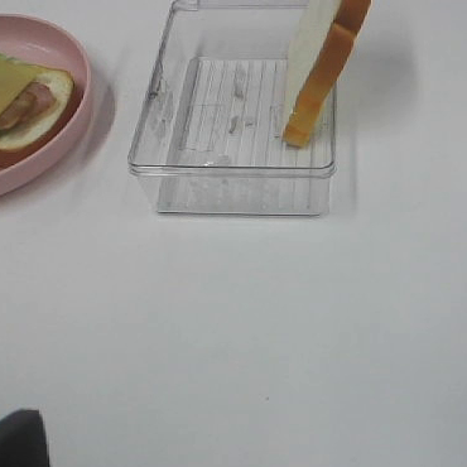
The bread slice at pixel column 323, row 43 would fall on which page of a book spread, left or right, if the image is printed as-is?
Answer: right
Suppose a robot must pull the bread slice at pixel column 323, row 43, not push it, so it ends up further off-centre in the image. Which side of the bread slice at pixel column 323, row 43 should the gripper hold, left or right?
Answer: right
